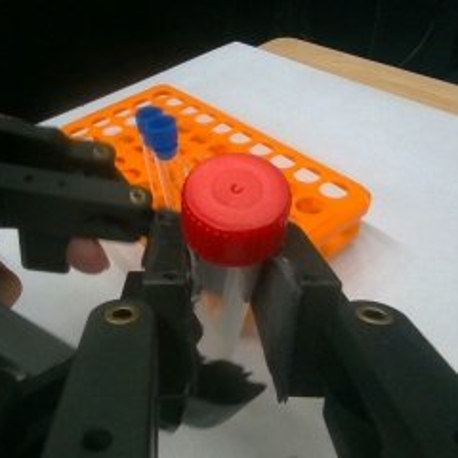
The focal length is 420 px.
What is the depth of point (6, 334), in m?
0.096
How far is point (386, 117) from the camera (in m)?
0.403
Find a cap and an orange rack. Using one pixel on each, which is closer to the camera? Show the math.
Cap: at (235, 205), depth ~ 6.5 cm
Orange rack: at (331, 199), depth ~ 25.8 cm
Compare the depths: 6.5 < 25.8
Closer: cap
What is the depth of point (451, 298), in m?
0.252
